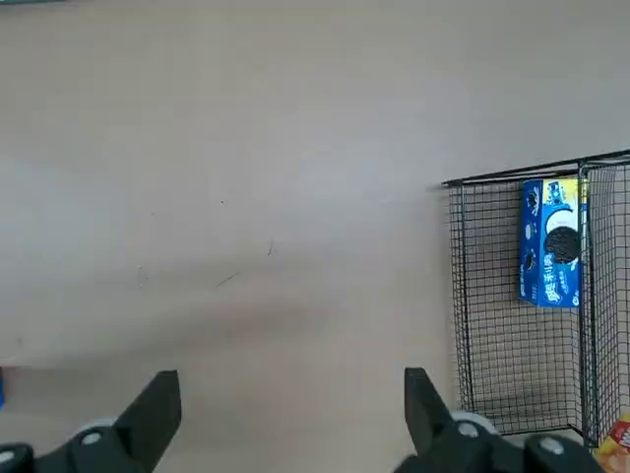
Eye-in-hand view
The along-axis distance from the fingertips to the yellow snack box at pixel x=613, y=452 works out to 7.6 in.
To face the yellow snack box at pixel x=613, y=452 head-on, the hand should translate 11.6 in right and 6.9 in down.
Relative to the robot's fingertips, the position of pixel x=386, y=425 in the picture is lower.
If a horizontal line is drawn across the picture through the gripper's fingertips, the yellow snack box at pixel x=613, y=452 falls below it.
